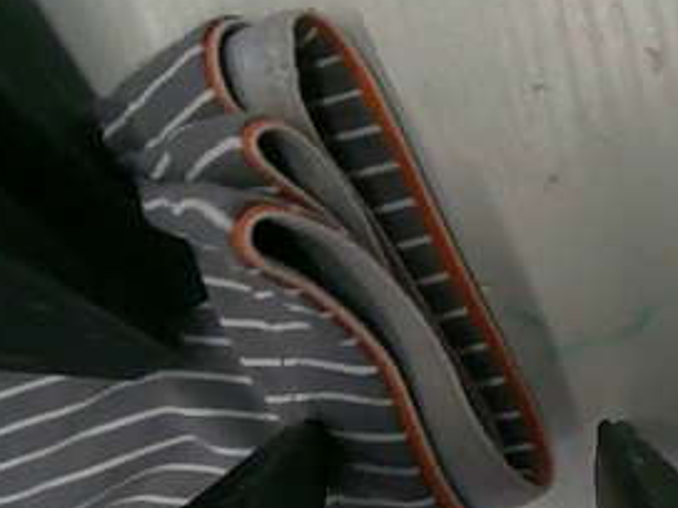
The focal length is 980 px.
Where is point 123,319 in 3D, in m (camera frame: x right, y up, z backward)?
(-0.033, -0.010, -0.158)

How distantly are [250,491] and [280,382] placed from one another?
3.8 cm

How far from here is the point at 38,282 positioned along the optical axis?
0.490 ft

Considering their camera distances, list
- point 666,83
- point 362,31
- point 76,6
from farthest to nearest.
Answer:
point 76,6 > point 362,31 > point 666,83

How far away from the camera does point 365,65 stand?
153 mm

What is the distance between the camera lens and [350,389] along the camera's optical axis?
0.145 meters

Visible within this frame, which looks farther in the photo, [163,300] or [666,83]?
[163,300]

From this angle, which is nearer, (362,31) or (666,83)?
(666,83)

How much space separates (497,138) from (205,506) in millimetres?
70

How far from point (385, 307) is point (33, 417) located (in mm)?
86

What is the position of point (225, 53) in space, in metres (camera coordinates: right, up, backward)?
(-0.017, 0.031, -0.156)

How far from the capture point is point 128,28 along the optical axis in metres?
0.174

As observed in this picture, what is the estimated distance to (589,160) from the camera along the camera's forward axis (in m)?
0.141

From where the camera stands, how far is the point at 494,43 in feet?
0.473

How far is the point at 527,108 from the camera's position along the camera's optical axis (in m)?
0.144

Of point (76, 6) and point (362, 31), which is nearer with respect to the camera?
point (362, 31)

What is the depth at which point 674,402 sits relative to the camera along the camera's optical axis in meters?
0.143

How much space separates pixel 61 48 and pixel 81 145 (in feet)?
0.086

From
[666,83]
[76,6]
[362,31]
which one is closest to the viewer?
[666,83]

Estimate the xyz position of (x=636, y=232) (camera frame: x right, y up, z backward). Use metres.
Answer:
(0.044, 0.003, -0.140)

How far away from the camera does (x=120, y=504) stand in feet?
0.625

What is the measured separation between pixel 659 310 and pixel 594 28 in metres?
0.043
